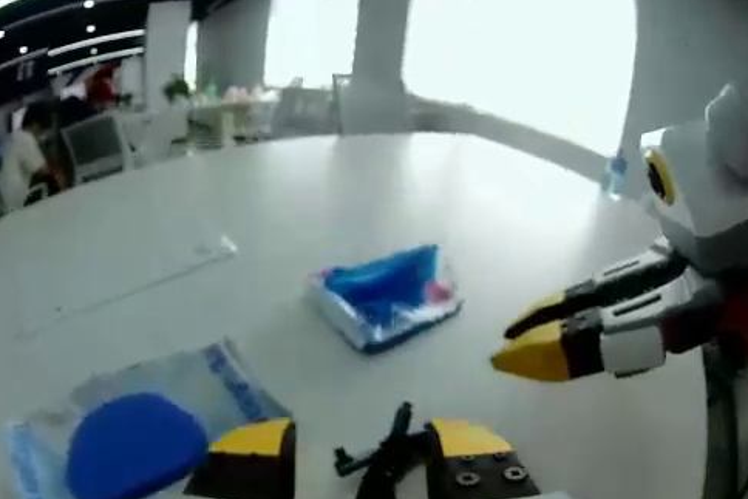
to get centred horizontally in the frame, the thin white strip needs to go right.
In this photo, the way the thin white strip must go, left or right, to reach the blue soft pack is right.
